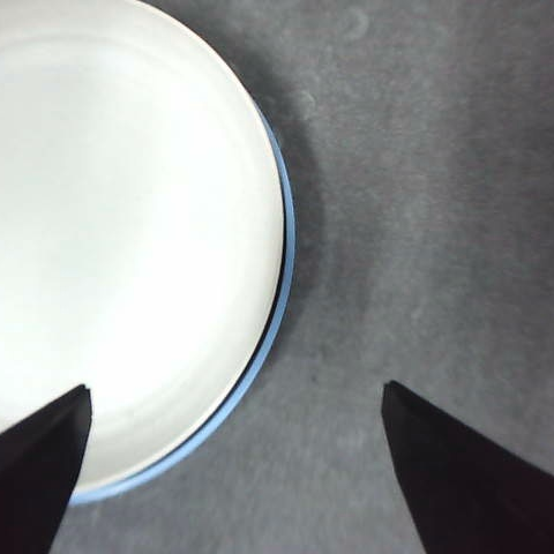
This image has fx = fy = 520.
Prompt: gripper to the white plate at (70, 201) move?? left right up down fwd back
[centimeters] Reply in plain English.
Response: Should be 7.5 cm to the left, 1.8 cm up and 12.9 cm forward.

